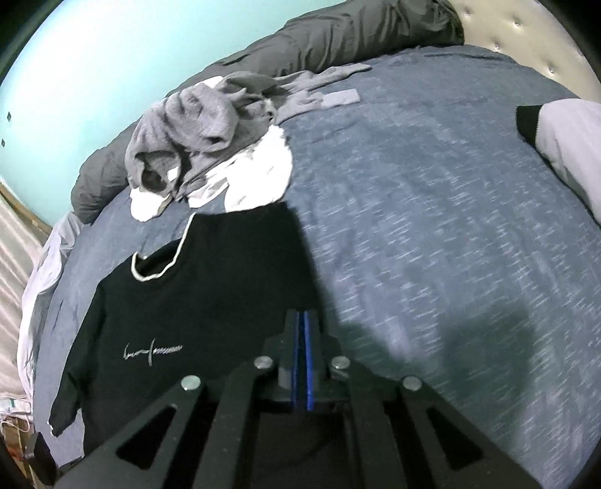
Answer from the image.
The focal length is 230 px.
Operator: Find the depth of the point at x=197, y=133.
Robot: I'd estimate 324 mm.
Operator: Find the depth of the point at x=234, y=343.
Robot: I'd estimate 166 mm.
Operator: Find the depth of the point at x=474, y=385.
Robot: I'd estimate 95 mm.
